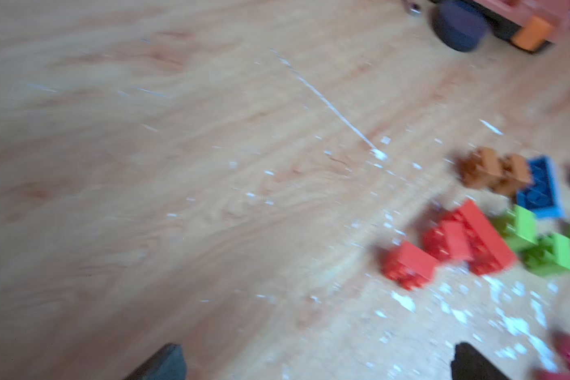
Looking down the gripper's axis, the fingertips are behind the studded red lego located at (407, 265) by 11 centimeters.
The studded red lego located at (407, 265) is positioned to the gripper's right.
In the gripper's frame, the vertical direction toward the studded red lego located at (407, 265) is down.
